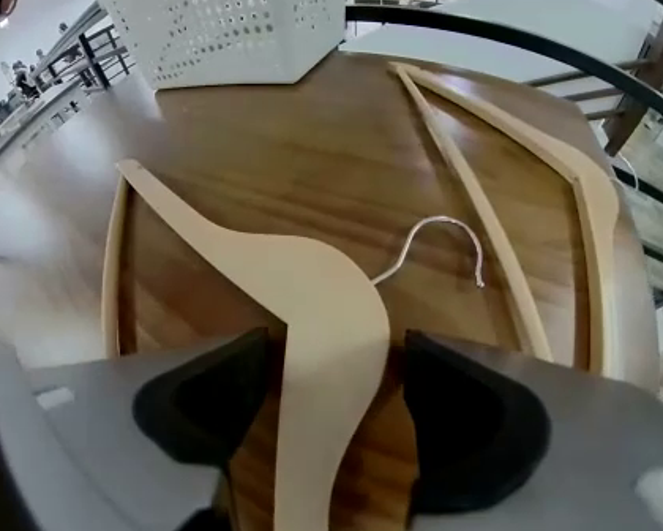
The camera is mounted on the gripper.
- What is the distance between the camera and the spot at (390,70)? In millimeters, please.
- About 246 millimeters
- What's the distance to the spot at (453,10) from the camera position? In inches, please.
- About 34.3 inches
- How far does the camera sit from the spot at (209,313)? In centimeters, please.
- About 10.8 centimeters
